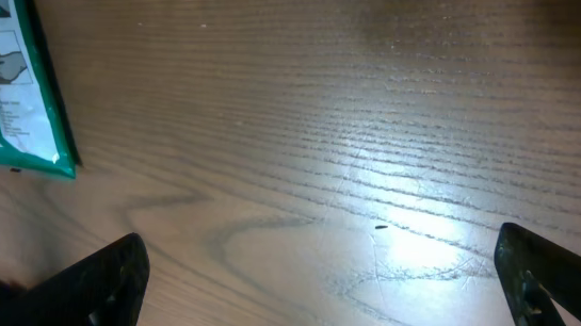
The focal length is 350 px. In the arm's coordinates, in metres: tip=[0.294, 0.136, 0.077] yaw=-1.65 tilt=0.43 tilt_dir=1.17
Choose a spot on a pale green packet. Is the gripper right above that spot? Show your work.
Pale green packet: at (21, 141)
Going straight down, the gripper lands at: (385, 154)
Offset right in the picture ≈ -0.296 m
Offset up in the picture ≈ -0.030 m (measured in the arm's xy plane; from this camera angle, the point appears above the landing spot)
Picture right, in the arm's axes = (cos(yaw), sin(yaw)) = (cos(-1.65), sin(-1.65)) = (-0.079, -0.997)
Picture up, in the arm's axes = (-sin(yaw), cos(yaw)) = (0.997, -0.079)
Move = offset right · picture right + offset up · picture up = -0.296 · (-0.079, -0.997) + (-0.030) · (0.997, -0.079) = (-0.007, 0.297) m
Target = tip + move = (0.294, 0.136) + (-0.007, 0.297) = (0.287, 0.433) m
Distance to move = √((-0.007)² + 0.297²) = 0.297 m
Lined up (within 0.02 m)? 0.297 ≥ 0.02, so no
